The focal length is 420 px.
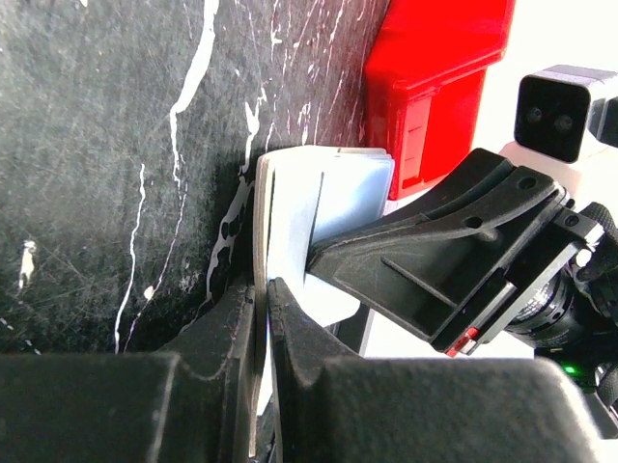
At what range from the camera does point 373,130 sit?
0.31 metres

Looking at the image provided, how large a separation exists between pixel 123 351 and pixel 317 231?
0.384ft

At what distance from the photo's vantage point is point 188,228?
4.34 inches

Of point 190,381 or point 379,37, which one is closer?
point 190,381

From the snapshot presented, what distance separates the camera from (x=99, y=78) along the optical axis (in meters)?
0.07

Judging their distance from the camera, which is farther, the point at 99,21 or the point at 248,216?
the point at 248,216

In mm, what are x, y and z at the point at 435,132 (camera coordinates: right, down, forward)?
(115, -91, 397)

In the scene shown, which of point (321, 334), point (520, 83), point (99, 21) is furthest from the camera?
point (520, 83)

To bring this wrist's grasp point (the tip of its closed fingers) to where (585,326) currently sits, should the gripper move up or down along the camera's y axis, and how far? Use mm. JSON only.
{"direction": "down", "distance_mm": 40}

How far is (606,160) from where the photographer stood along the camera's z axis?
0.23 m

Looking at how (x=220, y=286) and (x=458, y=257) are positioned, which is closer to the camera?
(x=220, y=286)

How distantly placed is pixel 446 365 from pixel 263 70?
0.12 metres

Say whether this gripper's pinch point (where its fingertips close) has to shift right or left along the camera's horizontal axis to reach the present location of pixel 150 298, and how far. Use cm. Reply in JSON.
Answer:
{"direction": "left", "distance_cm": 2.2}

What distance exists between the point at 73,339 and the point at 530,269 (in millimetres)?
208

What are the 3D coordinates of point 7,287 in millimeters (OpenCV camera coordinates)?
(-48, 9, 61)

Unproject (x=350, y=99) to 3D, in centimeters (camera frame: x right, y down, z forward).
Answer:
(2.4, -7.9, 25.4)

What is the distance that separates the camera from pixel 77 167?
7.0 centimetres

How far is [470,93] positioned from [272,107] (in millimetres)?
301

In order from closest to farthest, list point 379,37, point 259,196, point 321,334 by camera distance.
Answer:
point 321,334, point 259,196, point 379,37

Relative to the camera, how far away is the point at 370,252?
20.1cm

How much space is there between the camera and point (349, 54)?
0.23 m

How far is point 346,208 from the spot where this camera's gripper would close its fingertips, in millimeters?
73

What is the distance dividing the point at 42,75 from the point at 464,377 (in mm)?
69

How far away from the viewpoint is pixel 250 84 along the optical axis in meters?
0.13

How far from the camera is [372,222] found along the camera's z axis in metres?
0.21

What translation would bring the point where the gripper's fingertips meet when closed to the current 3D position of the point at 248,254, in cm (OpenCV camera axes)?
(-0.6, -1.1, 0.8)

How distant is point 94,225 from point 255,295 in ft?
0.18
